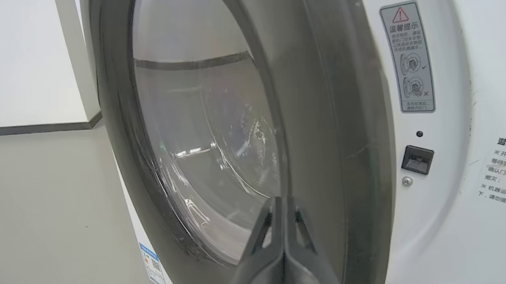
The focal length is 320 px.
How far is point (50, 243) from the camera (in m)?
0.827
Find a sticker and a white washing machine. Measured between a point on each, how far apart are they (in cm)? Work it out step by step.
Sticker: pixel (400, 15), depth ≈ 23.5 cm
White washing machine: pixel (354, 88), depth ≈ 13.7 cm
Difference in the image plane ≈ 9.7 cm
Depth difference = 23.5 - 13.7 = 9.8 cm
Straight-line distance = sqrt(difference in the image plane^2 + depth difference^2) = sqrt(9.7^2 + 9.8^2) = 13.8 cm
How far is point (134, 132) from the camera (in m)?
0.434
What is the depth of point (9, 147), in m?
1.355
